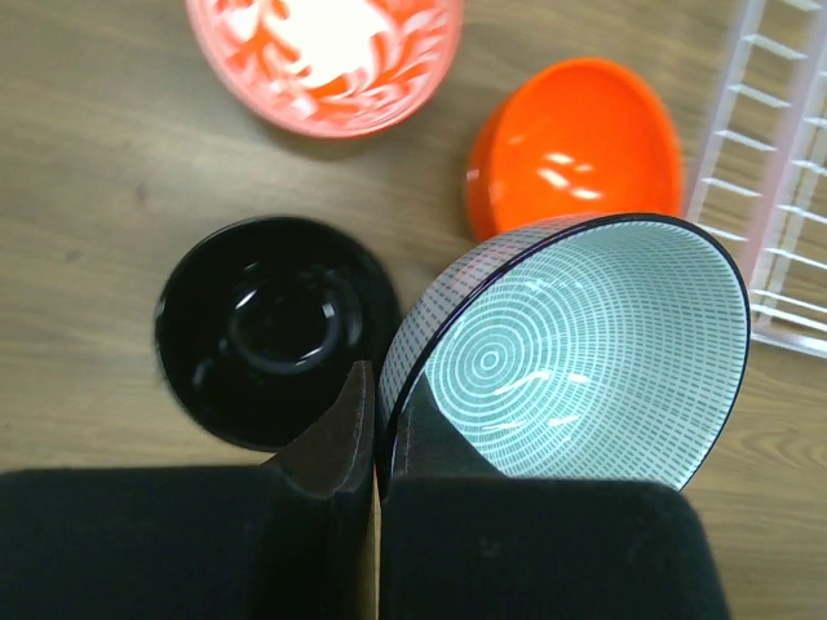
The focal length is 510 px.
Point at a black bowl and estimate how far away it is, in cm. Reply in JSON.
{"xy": [268, 313], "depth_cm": 27.0}
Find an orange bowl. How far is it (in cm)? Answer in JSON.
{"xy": [323, 67], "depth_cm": 25.6}
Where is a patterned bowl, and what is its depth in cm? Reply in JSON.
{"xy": [578, 348], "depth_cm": 17.2}
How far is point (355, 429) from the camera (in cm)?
9.6
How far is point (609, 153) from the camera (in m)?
0.267
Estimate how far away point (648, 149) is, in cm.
25.9
